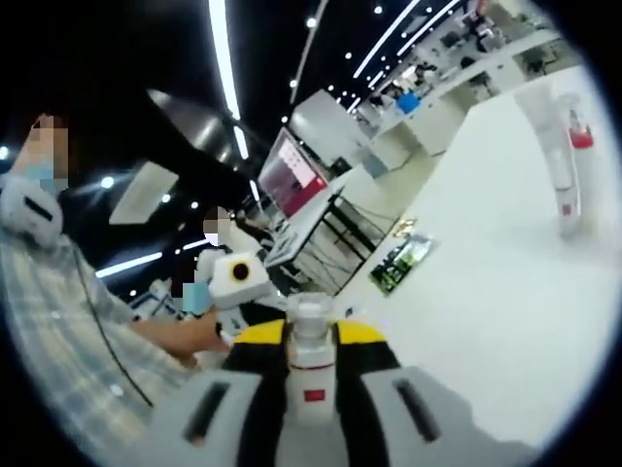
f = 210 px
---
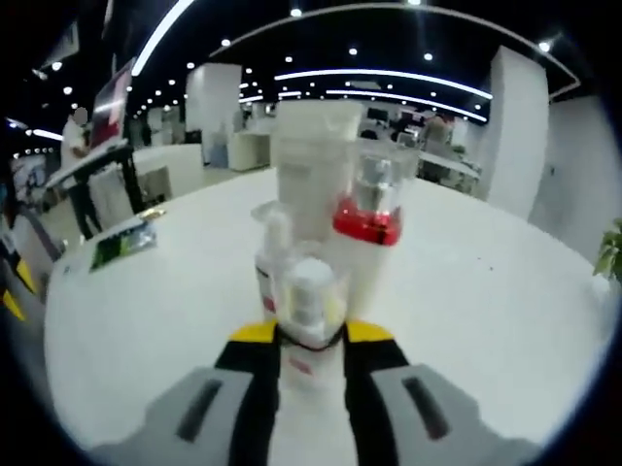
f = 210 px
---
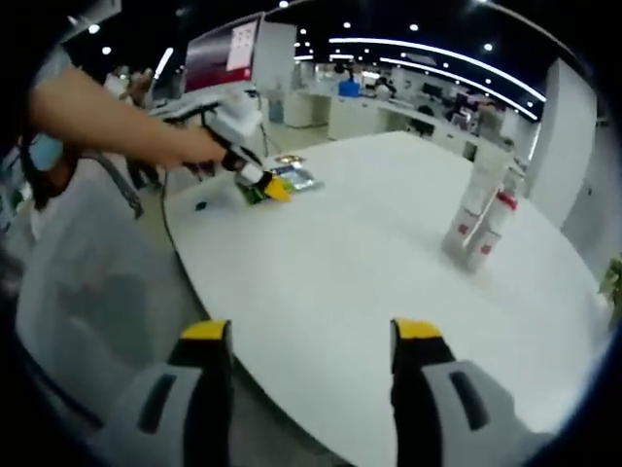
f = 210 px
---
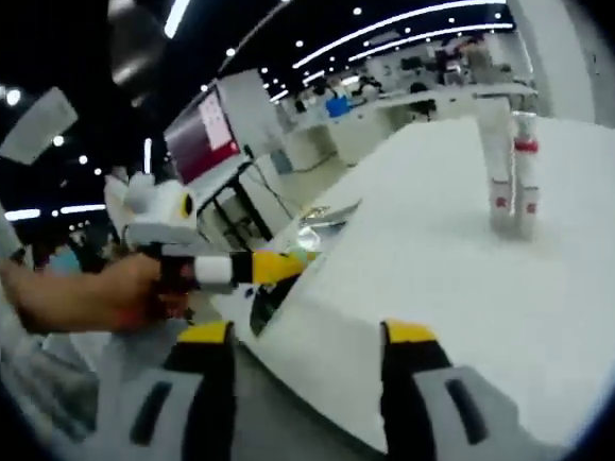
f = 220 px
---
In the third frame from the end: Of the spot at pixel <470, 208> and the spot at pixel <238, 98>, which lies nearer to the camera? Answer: spot at pixel <470, 208>
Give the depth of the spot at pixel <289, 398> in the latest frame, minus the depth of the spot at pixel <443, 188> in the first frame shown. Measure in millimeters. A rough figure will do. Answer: -263
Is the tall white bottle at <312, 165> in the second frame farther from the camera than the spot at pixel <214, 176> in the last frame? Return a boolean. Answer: False
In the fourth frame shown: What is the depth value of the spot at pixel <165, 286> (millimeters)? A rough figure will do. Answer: 170
